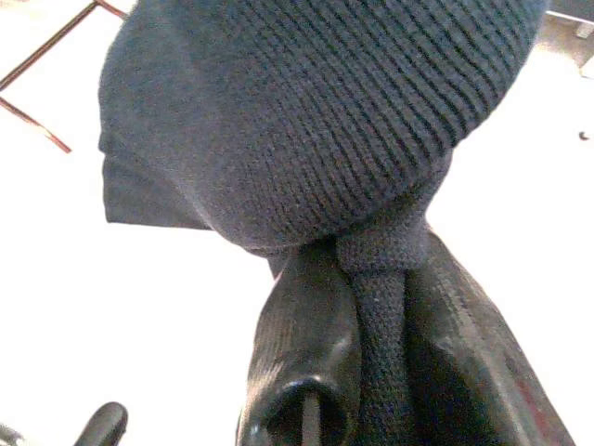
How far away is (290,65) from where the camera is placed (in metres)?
0.060

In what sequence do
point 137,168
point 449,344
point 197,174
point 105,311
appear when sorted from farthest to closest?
point 105,311 → point 137,168 → point 197,174 → point 449,344

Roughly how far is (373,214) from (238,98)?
0.100ft

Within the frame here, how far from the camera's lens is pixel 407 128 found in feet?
0.187

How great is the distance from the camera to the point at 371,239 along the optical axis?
63mm

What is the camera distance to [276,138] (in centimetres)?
6.2

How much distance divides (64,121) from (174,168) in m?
1.018

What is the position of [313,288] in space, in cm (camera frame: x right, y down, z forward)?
(0.3, 1.1, 6.0)

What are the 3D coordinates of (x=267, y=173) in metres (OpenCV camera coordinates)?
(-0.005, -0.008, 0.064)

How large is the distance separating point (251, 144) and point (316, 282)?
0.085 feet

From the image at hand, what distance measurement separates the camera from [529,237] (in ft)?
2.898

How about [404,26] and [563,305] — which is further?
[563,305]

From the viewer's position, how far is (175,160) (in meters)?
0.089

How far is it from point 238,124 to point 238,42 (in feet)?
0.045

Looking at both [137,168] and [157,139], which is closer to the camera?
[157,139]

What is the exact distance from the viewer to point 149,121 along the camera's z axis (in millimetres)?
95

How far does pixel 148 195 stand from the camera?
13.8 centimetres

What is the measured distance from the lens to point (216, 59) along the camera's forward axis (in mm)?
67

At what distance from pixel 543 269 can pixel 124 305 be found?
0.923 meters

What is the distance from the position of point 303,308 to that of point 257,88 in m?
0.037

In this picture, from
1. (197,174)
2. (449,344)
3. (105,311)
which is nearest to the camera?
(449,344)

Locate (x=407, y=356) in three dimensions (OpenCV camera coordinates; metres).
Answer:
(0.018, 0.022, 0.060)

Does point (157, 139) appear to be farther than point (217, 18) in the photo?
Yes
